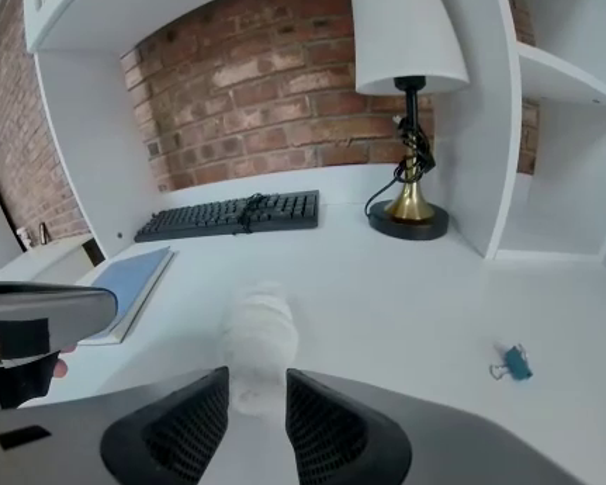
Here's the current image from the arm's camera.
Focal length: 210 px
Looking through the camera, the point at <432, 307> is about 7.5 in away.
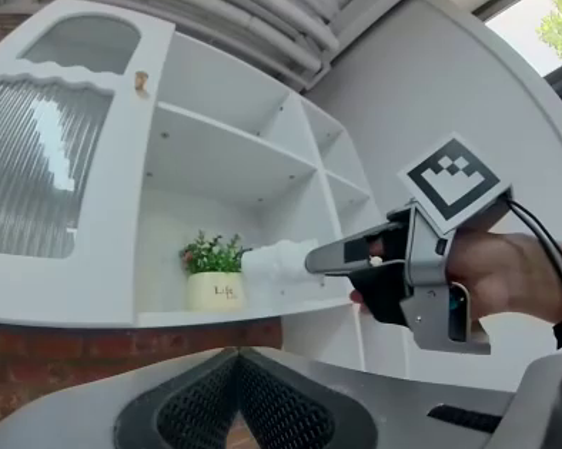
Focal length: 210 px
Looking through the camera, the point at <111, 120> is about 8.0 in away.
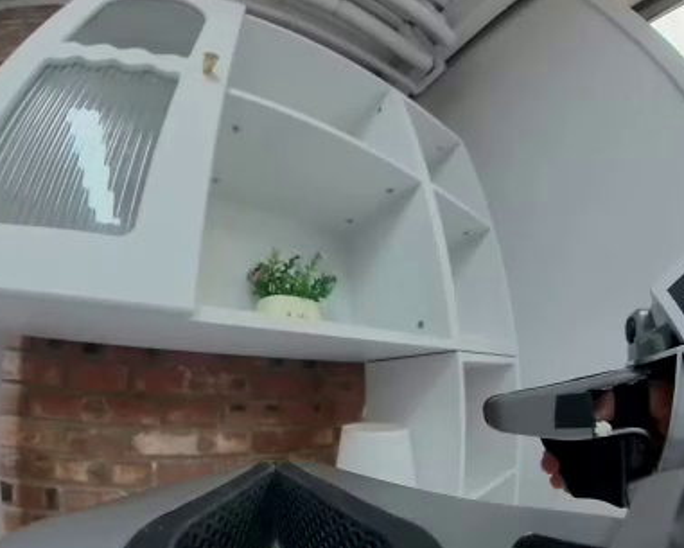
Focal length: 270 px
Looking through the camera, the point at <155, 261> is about 7.2 in away.
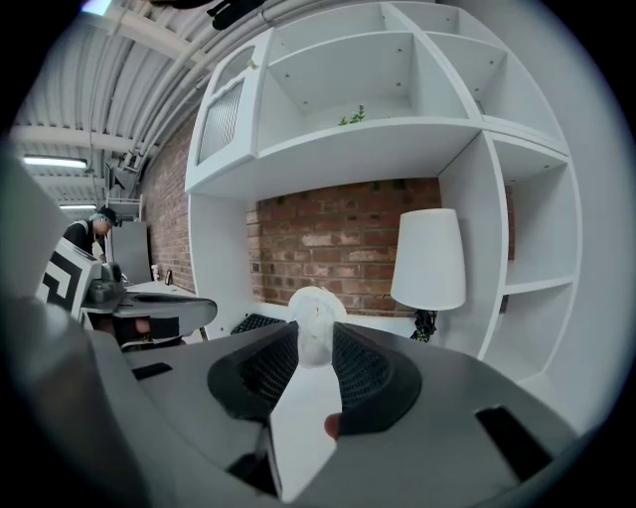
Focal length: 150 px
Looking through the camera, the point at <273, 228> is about 24.5 in away.
